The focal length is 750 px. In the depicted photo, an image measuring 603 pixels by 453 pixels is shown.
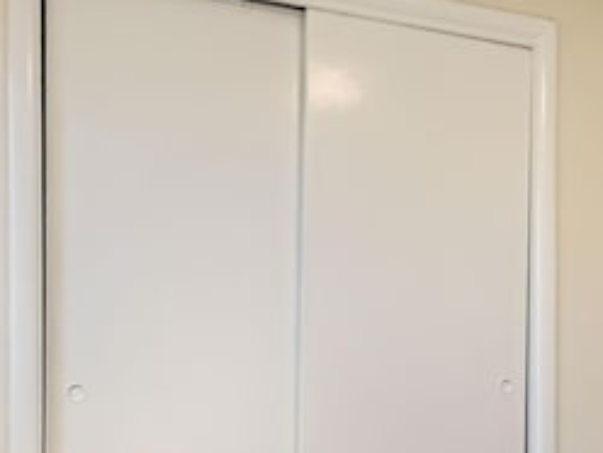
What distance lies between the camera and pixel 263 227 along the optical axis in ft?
7.24

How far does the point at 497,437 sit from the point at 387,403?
15.3 inches

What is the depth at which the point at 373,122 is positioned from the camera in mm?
2297

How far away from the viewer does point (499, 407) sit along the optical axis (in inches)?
89.4

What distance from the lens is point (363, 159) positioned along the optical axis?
2.27 metres

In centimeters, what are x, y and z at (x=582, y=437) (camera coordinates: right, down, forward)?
(92, 69, 231)

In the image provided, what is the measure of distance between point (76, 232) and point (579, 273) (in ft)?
4.97

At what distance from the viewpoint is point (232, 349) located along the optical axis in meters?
2.14

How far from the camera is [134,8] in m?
2.19

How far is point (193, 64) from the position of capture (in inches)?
87.2

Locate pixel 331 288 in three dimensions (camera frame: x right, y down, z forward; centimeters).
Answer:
(9, 18, 220)

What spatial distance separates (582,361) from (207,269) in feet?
4.03

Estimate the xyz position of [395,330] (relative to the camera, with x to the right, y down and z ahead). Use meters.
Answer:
(0.28, 0.31, 2.23)

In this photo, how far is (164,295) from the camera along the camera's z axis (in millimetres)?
2112

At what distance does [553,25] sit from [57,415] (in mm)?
1876

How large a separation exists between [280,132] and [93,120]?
0.49 m

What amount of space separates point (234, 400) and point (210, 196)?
570mm

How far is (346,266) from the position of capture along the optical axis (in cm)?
222
